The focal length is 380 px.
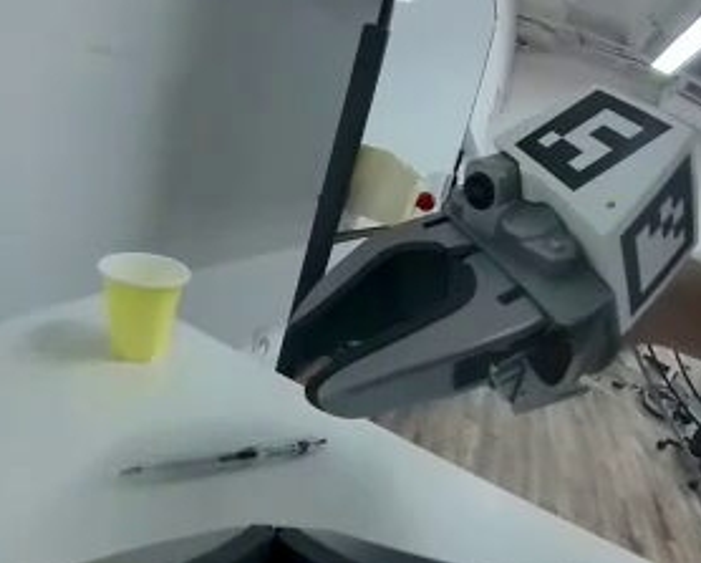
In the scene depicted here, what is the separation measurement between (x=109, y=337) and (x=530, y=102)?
5.529 metres

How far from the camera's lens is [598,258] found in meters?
0.145

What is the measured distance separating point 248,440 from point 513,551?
0.203 metres

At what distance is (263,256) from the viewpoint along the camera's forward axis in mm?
1059

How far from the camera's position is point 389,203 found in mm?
605

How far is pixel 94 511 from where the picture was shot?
0.479 feet

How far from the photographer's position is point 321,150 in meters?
1.144

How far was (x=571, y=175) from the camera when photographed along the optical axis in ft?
0.499

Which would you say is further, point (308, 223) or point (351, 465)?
point (308, 223)

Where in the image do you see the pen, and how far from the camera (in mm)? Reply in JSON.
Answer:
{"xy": [220, 460], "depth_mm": 214}

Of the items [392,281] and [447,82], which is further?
[447,82]

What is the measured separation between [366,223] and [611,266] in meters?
0.557

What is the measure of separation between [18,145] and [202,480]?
48.1cm

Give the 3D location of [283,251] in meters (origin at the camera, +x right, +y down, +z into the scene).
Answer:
(-0.201, -0.096, 1.155)

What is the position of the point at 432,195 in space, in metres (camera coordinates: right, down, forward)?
(0.133, -0.139, 0.627)

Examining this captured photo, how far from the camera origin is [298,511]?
199 mm

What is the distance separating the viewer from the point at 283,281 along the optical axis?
1228mm

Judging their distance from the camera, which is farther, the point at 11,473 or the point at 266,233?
the point at 266,233
